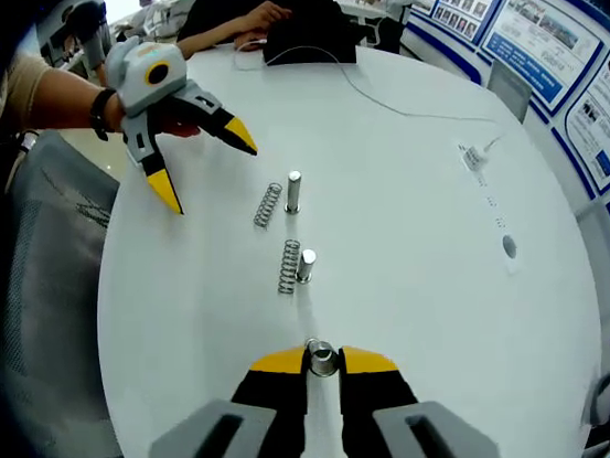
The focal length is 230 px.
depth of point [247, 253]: 23.5 centimetres
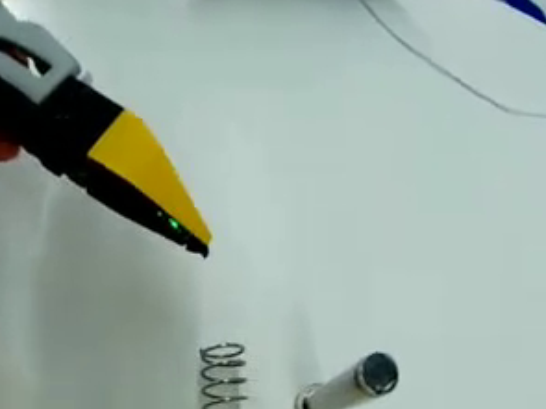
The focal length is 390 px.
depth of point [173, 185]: 11.0 centimetres
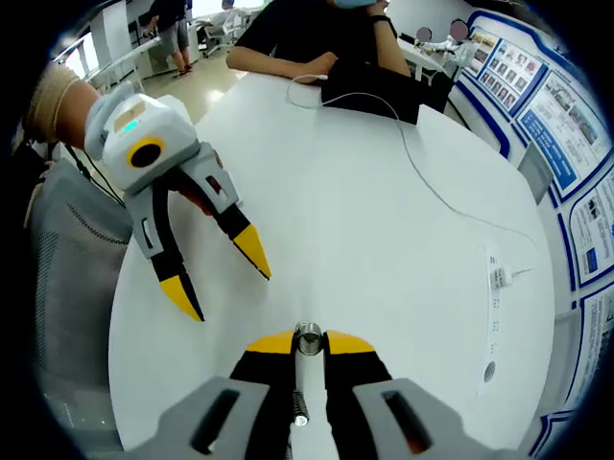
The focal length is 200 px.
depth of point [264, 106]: 32.4 centimetres
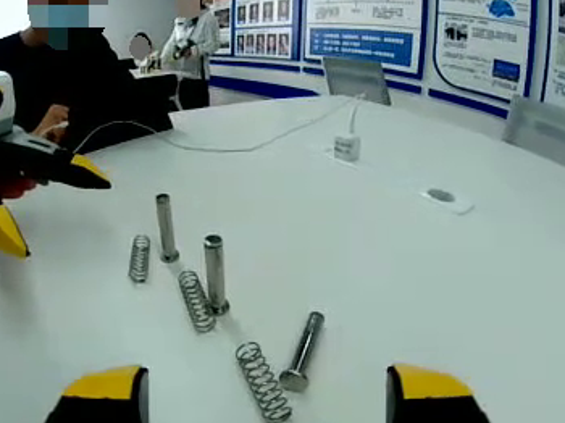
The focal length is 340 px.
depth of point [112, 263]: 26.9 centimetres
